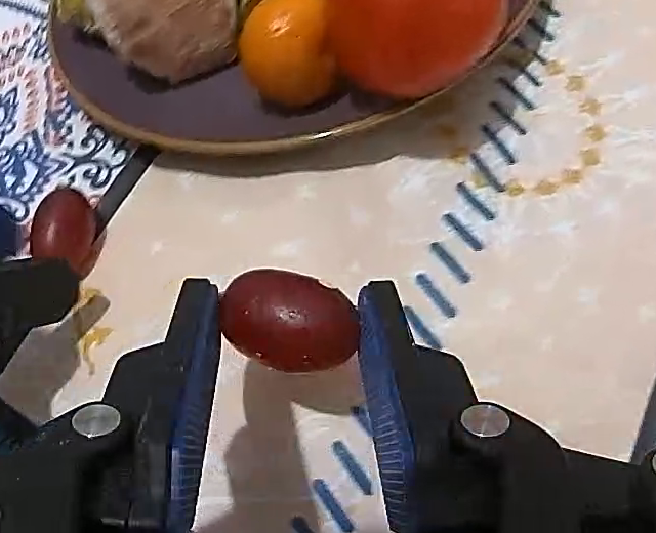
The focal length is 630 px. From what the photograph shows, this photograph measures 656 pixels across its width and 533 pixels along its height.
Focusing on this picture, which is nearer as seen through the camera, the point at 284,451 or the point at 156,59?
the point at 284,451

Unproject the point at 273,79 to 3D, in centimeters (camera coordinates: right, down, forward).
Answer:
(-1.5, -5.3, 17.4)

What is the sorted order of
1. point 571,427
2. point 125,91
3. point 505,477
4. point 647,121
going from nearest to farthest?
point 505,477
point 571,427
point 647,121
point 125,91

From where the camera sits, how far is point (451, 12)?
0.140 m

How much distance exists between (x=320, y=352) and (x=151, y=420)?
40 mm

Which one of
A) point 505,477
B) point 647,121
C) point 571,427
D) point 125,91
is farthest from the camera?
point 125,91

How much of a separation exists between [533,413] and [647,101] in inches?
4.04

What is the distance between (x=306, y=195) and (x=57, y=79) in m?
0.117

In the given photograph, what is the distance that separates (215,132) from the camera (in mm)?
181

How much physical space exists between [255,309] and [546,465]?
0.061 meters

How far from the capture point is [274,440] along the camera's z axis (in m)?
0.150

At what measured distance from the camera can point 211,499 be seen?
0.145 meters

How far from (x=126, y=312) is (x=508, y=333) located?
10.2 centimetres

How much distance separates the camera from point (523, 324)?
0.513 feet

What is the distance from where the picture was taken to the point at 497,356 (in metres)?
0.154

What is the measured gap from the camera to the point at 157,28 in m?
0.182

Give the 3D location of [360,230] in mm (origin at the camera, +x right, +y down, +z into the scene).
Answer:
(9, -10, 174)

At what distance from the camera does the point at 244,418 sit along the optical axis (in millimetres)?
153

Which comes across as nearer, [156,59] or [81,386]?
[81,386]

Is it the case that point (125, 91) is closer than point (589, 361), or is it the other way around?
point (589, 361)

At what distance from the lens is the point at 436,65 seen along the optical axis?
0.493 ft

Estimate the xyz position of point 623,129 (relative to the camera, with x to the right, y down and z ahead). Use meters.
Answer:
(0.090, -0.038, 0.174)
